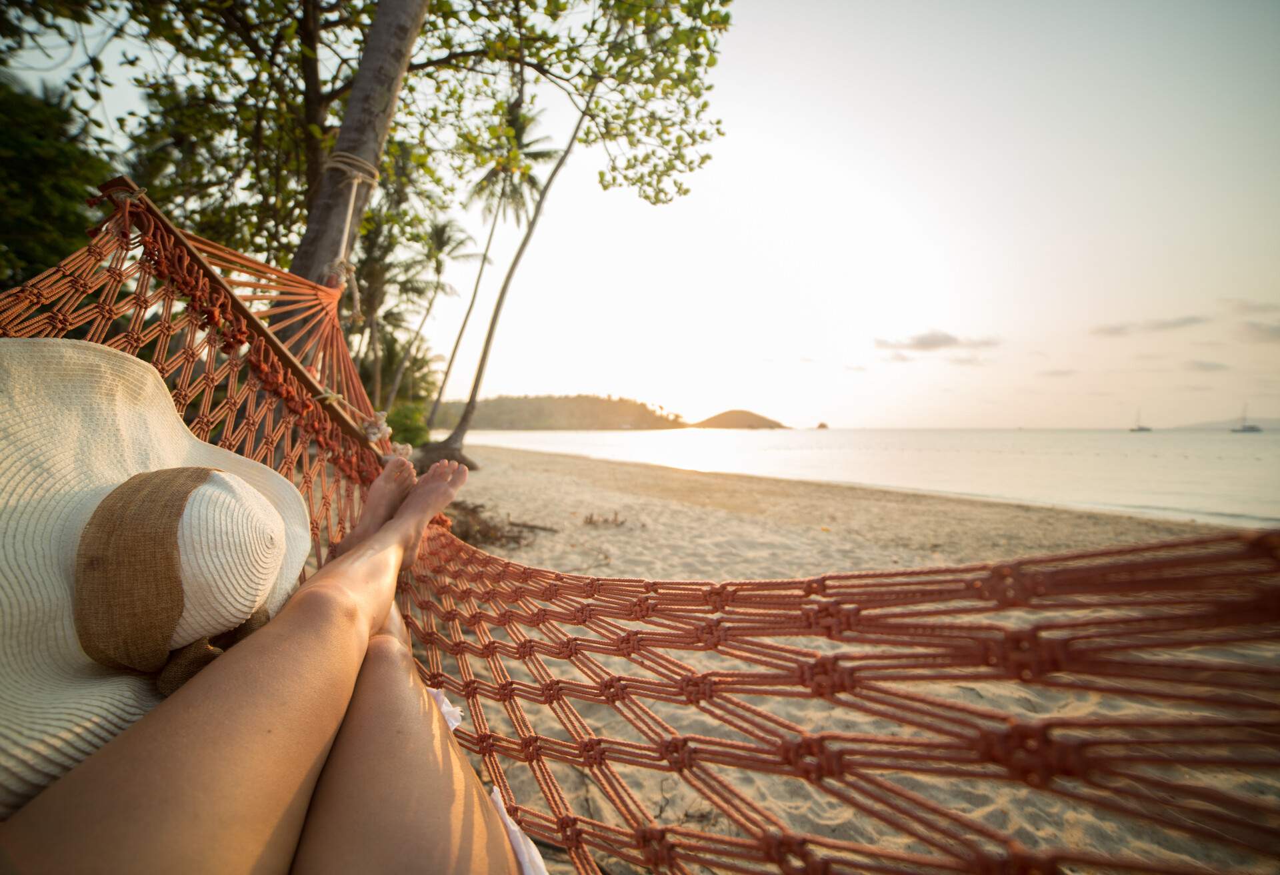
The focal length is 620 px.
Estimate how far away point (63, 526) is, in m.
0.553
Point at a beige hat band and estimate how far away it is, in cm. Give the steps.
Location: (133, 570)
Edge pixels: (113, 667), (159, 470)
Apparent size = √((159 - 113)² + (667 - 470)²) = 202 px
Physical size ≈ 18.0 cm
Distance = focal length × physical size / apparent size = 620 × 18.0 / 202 = 55.2 cm
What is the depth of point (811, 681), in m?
0.561
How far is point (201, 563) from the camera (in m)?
0.558
